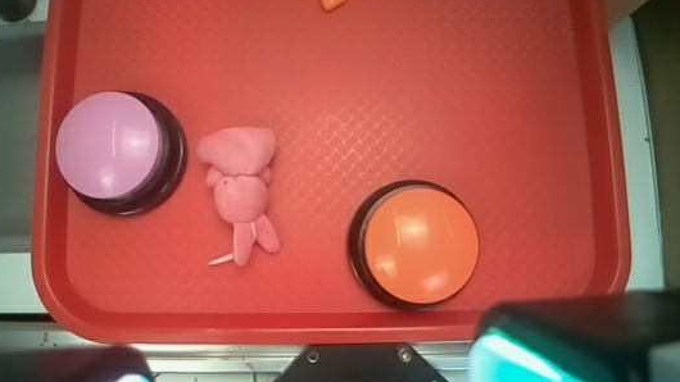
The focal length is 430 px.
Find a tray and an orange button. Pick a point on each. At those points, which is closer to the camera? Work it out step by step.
Tray: at (534, 59), depth ≈ 31.5 cm
Orange button: at (418, 244), depth ≈ 26.3 cm
Compare the depths: 26.3 < 31.5
Closer: orange button
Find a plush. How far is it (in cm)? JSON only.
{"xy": [239, 190], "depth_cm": 26.9}
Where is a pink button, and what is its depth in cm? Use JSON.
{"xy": [113, 144], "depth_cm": 27.2}
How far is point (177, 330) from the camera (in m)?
0.283
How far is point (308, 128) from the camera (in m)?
0.306
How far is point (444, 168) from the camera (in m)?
0.306
